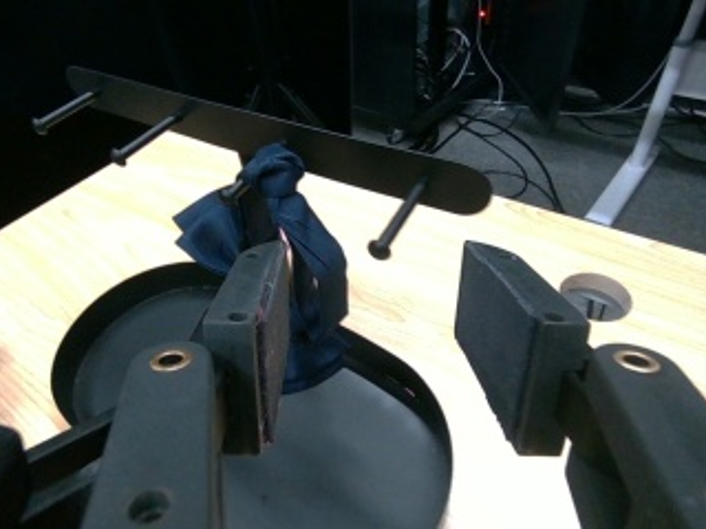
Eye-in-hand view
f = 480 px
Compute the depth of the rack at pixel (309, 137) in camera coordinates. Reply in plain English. In this image, the depth of the rack at pixel (309, 137) is roughly 0.200 m.
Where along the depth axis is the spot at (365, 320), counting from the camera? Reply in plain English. Judging by eye, the spot at (365, 320) is 0.370 m from the camera.
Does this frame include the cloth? yep
